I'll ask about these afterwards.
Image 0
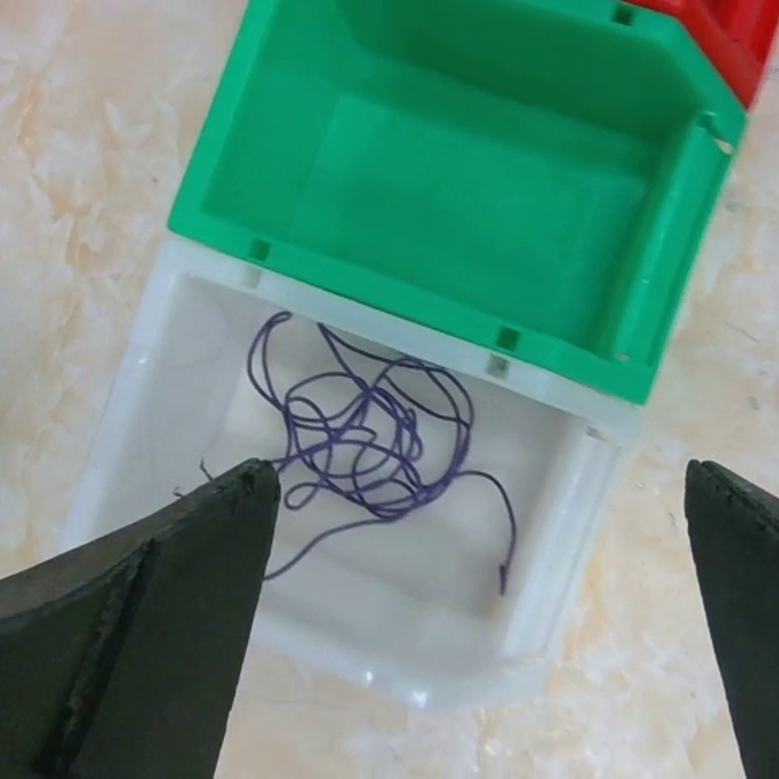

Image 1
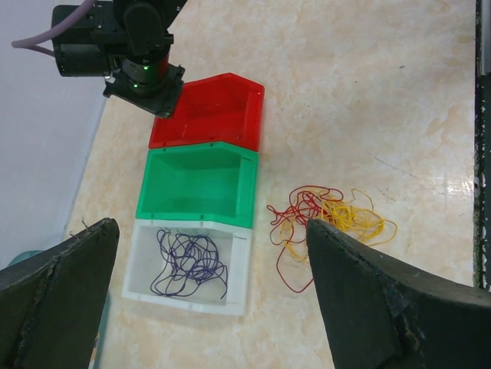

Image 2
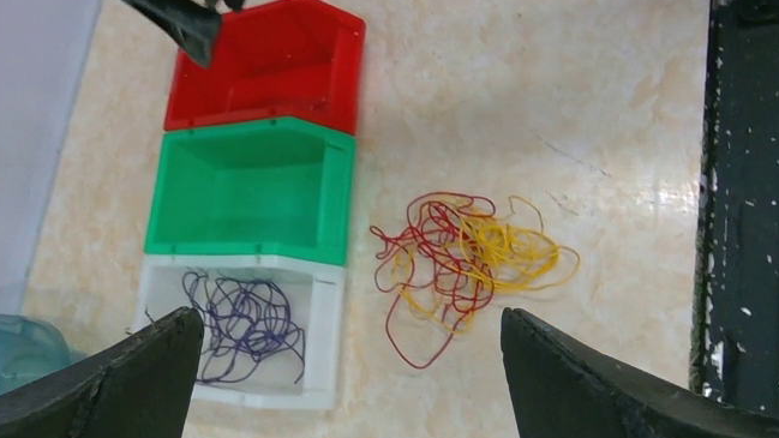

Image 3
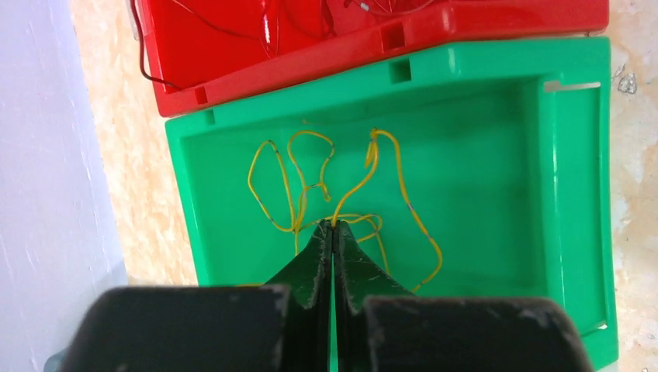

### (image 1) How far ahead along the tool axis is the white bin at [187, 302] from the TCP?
around 8.5cm

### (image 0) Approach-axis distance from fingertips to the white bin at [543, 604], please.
around 2.8cm

